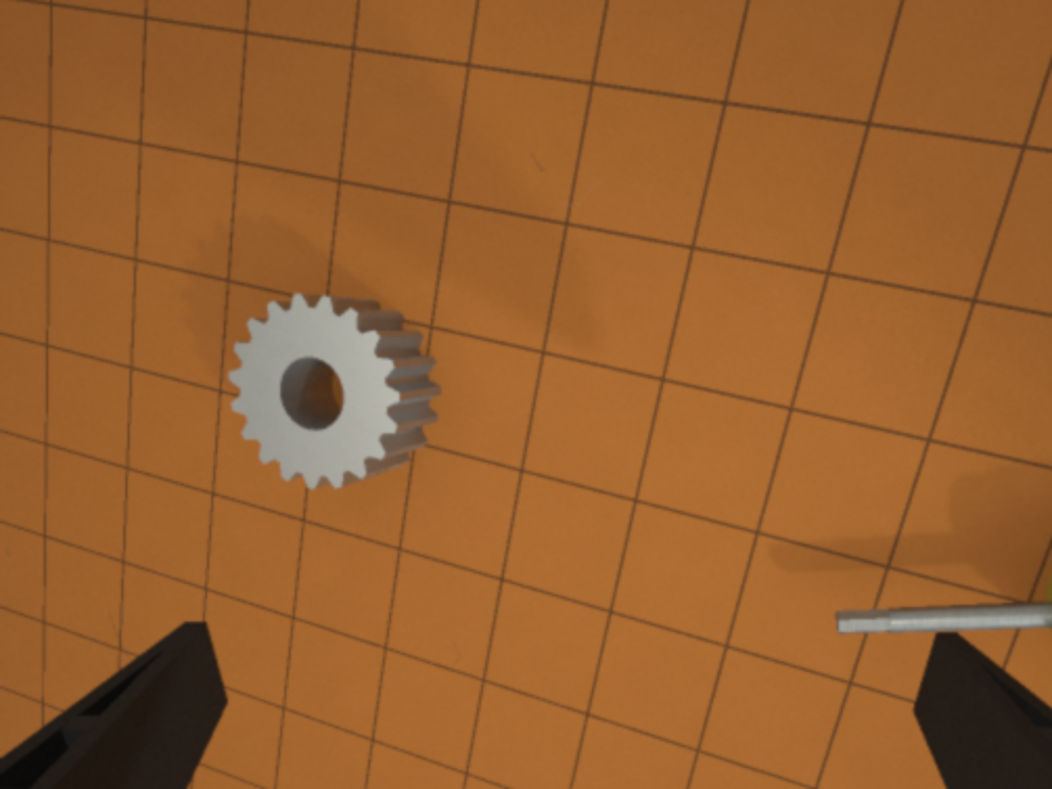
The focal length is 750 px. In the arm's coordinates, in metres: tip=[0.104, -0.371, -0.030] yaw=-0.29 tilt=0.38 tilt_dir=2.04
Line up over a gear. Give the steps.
Gear: at (306, 396)
Going straight down, the gripper lands at: (656, 539)
Error right in the image ≈ -0.081 m
Error up in the image ≈ 0.030 m
Image right, in the arm's axes = (cos(yaw), sin(yaw)) = (cos(-0.29), sin(-0.29)) = (0.958, -0.286)
Image up, in the arm's axes = (-sin(yaw), cos(yaw)) = (0.286, 0.958)
Move = error right × image right + error up × image up = -0.081 × (0.958, -0.286) + 0.030 × (0.286, 0.958) = (-0.069, 0.052) m
New position = tip + move = (0.104, -0.371) + (-0.069, 0.052) = (0.035, -0.319) m
Length of the move = √((-0.069)² + 0.052²) = 0.086 m
Lined up already (within 0.02 m)? 0.086 ≥ 0.02, so no
